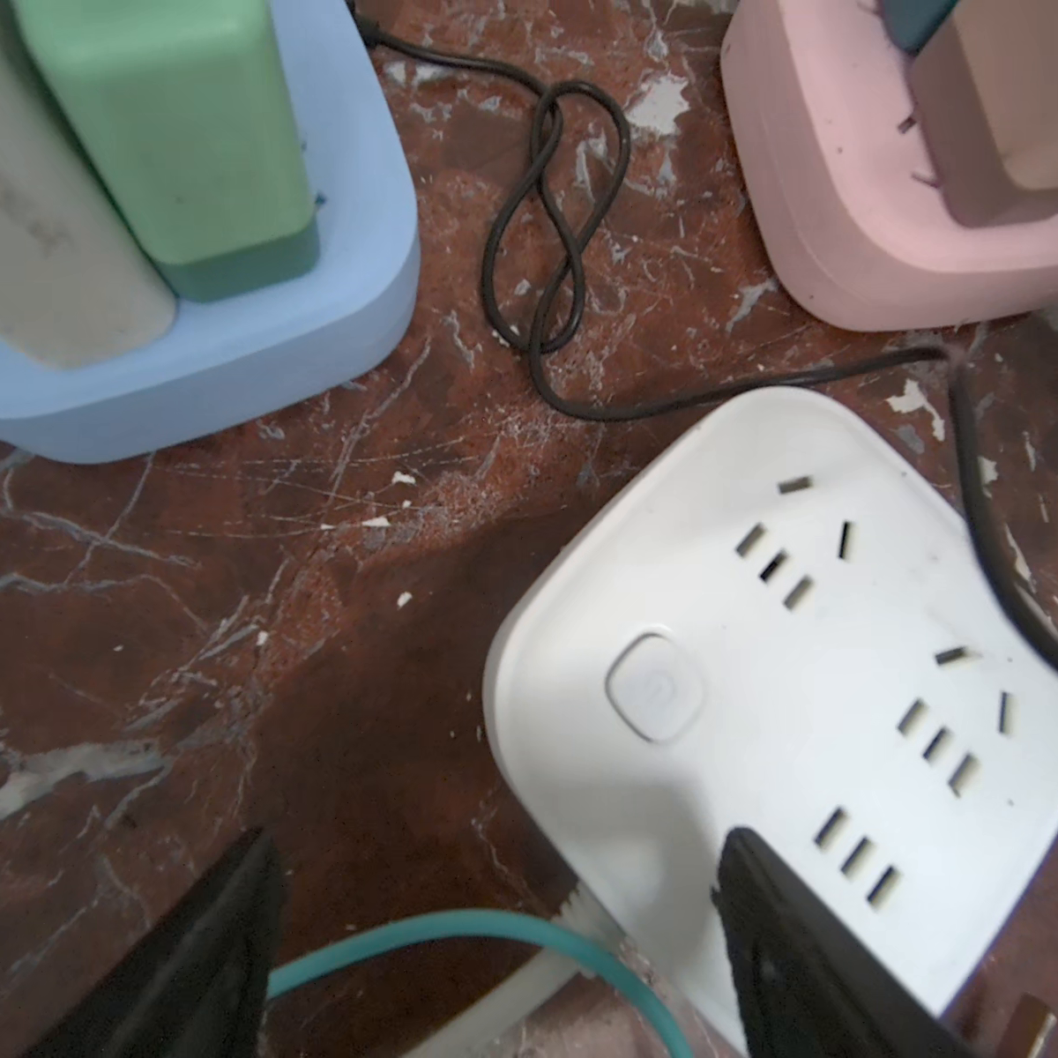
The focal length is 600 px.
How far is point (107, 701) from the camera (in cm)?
12.2
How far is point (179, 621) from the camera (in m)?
0.126
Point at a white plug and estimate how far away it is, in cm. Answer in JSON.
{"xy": [765, 663], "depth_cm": 10.8}
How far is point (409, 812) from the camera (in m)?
0.125
